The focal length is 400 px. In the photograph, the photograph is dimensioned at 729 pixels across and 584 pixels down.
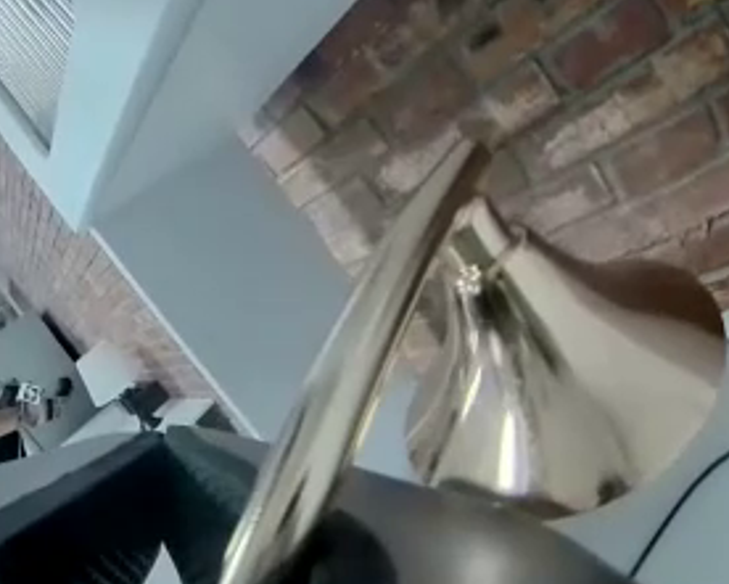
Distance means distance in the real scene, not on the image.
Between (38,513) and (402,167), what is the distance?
0.510m

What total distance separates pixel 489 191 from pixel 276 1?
1.153ft

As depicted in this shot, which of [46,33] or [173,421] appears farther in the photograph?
[173,421]

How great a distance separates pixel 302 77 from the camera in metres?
0.473

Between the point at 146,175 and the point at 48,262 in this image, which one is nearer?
the point at 146,175

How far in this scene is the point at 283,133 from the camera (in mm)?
538

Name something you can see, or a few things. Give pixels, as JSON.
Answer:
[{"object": "gold cone fitting", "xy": [571, 355]}]

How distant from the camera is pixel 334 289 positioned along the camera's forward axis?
0.532m

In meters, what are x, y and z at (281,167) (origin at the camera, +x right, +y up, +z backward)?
(-0.115, 0.185, -0.578)

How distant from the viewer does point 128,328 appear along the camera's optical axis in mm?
1333

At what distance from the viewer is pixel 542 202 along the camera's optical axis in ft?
1.555

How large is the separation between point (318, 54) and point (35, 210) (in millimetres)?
1362

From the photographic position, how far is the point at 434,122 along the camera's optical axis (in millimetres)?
461

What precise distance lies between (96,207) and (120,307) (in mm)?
1154

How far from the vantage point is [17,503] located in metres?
0.051

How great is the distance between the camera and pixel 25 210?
46.96 inches

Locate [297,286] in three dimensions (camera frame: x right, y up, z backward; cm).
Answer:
(-7.9, 0.6, -48.9)

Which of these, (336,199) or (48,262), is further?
(48,262)
